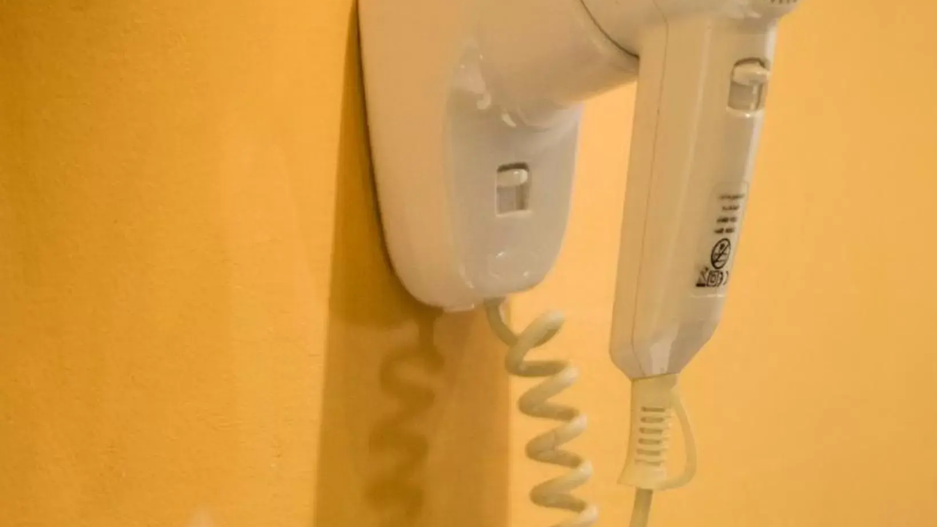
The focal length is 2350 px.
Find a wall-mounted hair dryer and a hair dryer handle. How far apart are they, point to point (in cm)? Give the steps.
Wall-mounted hair dryer: pixel (498, 203), depth ≈ 90.5 cm
Hair dryer handle: pixel (688, 184), depth ≈ 85.0 cm
Difference across the image ≈ 7.0 cm
Depth difference = 90.5 - 85.0 = 5.5 cm
Distance = √(difference across the image² + depth difference²) = √(7.0² + 5.5²) = 8.9 cm
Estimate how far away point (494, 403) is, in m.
0.97
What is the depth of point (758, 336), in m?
1.12
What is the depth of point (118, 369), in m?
0.83
